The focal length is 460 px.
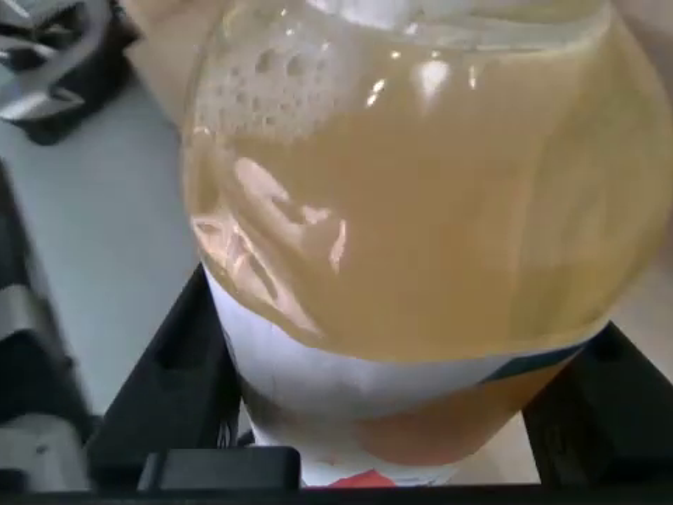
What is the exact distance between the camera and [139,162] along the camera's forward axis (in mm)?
1626

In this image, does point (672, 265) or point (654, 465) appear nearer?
point (654, 465)

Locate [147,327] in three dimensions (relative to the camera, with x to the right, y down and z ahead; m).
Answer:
(-0.551, 0.219, 1.328)

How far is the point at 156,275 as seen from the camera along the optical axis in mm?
1404

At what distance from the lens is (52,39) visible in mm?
1666

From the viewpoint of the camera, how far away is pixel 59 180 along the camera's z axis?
1.68 meters

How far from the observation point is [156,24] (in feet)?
2.53

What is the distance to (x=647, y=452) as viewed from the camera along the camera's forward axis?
2.52 inches

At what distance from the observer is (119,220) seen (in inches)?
60.07

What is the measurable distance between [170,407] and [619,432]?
0.07 m

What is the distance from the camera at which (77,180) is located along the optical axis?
1657 mm

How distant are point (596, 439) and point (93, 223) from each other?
5.654 ft

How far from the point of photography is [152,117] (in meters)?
1.71

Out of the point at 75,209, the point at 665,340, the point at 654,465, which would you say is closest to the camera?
the point at 654,465

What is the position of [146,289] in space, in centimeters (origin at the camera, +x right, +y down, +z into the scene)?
(-58.1, 11.3, 138.9)

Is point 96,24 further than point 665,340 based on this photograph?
Yes

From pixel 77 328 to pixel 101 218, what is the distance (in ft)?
1.28

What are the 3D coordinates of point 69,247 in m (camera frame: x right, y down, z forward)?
(-0.904, -0.017, 1.526)

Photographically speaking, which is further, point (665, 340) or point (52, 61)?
point (52, 61)

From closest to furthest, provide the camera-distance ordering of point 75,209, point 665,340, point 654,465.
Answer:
point 654,465
point 665,340
point 75,209

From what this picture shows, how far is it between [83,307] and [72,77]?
0.84m

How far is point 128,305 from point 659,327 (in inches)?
53.12

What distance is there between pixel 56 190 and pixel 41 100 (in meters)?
0.32
